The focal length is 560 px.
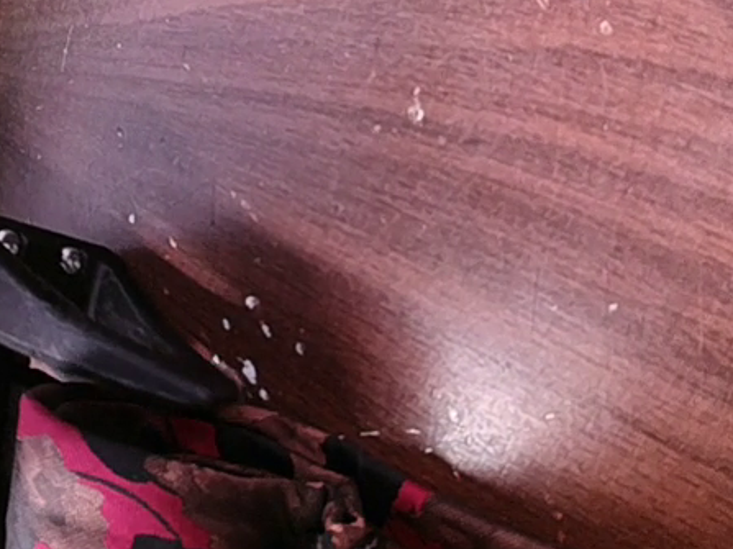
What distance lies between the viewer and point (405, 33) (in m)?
0.10

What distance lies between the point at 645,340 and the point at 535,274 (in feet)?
0.07

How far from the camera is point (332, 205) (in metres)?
0.11

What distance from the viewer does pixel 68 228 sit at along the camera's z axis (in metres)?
0.17

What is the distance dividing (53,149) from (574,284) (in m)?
0.19

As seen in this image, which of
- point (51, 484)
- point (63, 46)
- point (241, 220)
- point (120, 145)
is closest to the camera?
point (51, 484)

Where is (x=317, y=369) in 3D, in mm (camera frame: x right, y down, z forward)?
(-10, 19, 109)

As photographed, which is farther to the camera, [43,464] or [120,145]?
[120,145]

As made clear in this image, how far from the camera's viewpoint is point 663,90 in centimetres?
7.0

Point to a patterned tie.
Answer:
(105, 517)

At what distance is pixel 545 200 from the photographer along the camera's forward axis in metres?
0.08

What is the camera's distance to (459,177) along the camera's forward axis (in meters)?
0.09

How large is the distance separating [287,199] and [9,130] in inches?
7.46

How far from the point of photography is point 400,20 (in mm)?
95

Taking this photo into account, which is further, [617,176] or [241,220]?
[241,220]

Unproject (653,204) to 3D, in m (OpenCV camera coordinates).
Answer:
(0.041, -0.010, 0.072)

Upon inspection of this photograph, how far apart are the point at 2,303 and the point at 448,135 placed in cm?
8.8

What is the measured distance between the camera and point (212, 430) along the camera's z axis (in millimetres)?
93
